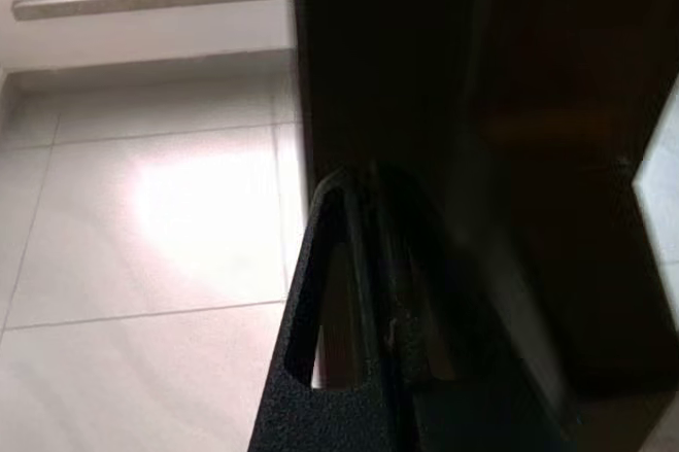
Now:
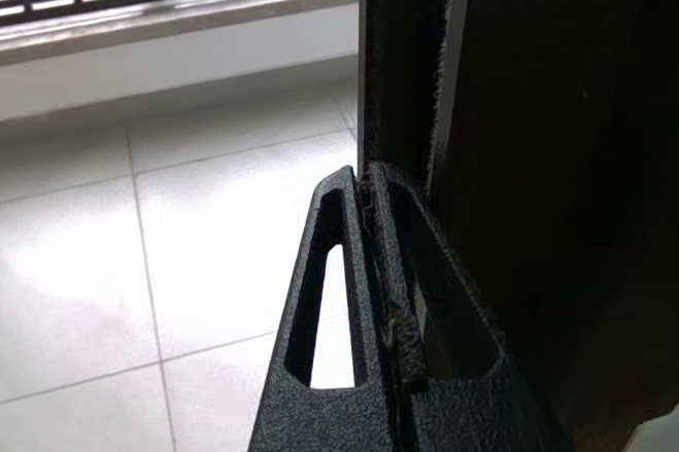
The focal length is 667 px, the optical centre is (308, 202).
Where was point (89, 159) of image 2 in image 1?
[233, 105]
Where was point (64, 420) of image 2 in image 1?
[196, 340]
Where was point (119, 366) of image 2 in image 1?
[248, 299]
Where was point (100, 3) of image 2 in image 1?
out of view
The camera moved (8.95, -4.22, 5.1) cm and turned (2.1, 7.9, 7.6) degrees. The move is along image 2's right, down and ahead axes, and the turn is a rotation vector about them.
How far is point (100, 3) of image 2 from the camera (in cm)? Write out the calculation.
In image 1: out of view, so can't triangulate
Estimated depth ≈ 172.3 cm
